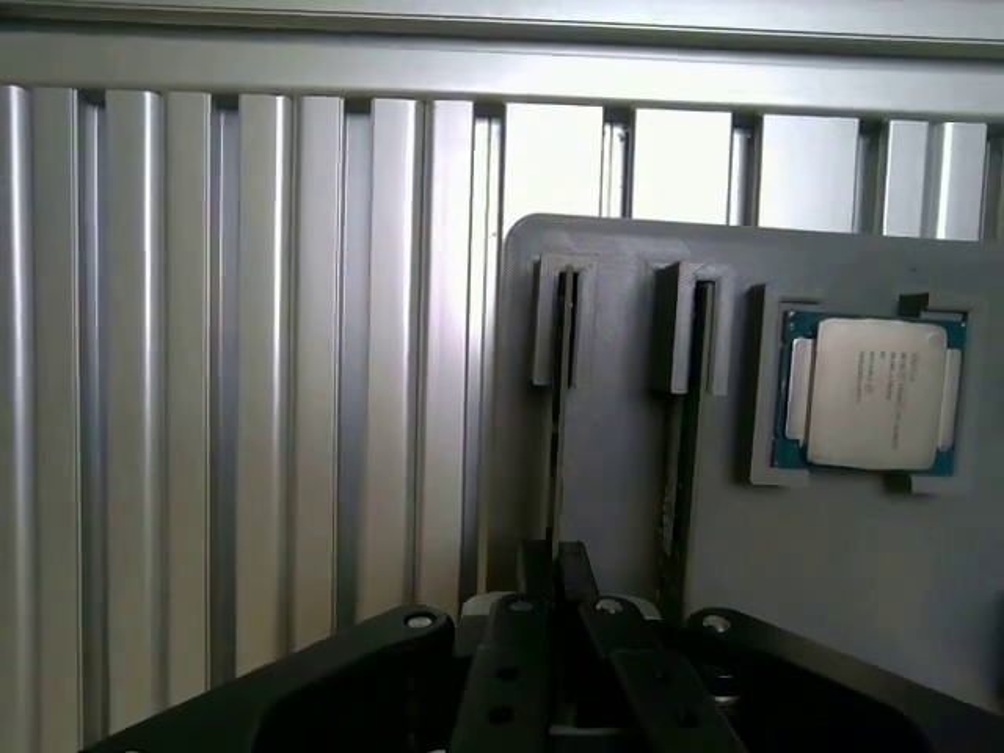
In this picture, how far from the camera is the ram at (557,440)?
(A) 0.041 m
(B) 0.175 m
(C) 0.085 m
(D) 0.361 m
(B) 0.175 m
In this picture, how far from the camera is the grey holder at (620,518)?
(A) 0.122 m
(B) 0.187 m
(B) 0.187 m
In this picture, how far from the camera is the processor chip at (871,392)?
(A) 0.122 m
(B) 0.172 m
(B) 0.172 m
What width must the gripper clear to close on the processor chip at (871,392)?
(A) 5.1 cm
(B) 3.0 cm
(A) 5.1 cm
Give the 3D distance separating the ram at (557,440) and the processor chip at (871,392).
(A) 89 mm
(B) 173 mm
(A) 89 mm
